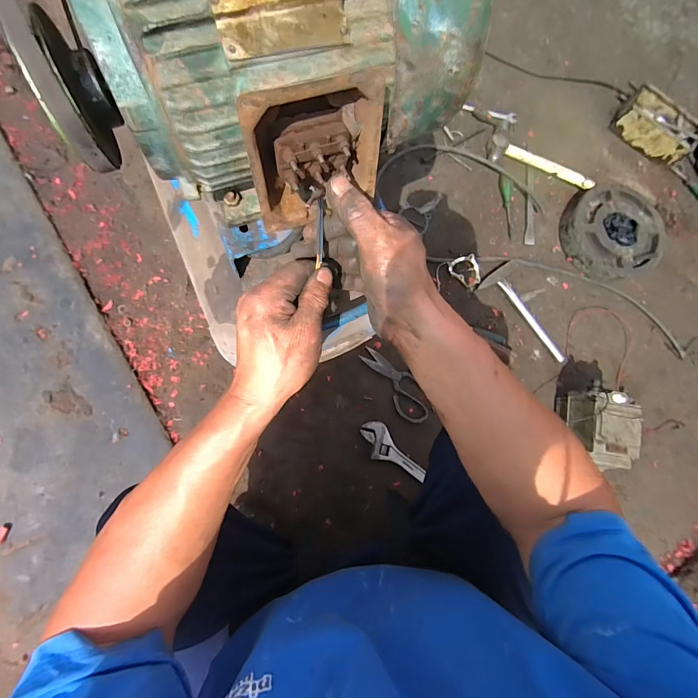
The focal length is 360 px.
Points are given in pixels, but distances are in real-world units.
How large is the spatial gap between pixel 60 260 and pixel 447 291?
29.74 inches

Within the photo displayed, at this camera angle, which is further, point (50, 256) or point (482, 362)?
point (50, 256)

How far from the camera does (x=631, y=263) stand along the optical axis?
0.844m

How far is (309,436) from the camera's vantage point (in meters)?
0.712

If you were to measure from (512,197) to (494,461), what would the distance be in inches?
30.70

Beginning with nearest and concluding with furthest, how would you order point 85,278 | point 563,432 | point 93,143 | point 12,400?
point 93,143 → point 563,432 → point 12,400 → point 85,278

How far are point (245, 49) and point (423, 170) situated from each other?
2.354 ft

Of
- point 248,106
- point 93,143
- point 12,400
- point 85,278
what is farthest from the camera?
point 85,278

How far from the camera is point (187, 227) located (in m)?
0.426

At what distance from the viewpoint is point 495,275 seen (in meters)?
0.830

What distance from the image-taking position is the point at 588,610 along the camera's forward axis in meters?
0.239

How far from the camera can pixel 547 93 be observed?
93.6 centimetres

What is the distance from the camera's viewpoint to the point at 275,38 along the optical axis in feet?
0.715

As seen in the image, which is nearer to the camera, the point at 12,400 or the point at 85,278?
the point at 12,400

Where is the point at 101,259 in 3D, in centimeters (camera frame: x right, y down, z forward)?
(-46.0, -16.7, 67.4)

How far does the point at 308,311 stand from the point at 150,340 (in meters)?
0.524

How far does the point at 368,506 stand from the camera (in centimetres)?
70.9

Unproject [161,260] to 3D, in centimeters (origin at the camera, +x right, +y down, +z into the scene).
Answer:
(-36.7, -17.2, 70.8)

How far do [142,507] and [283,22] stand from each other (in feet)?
1.112

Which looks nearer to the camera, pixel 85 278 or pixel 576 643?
pixel 576 643

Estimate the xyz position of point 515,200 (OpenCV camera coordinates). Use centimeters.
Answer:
(40.2, -35.9, 87.5)

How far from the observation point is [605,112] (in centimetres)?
94.2

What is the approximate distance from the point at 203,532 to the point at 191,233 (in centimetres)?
31.8
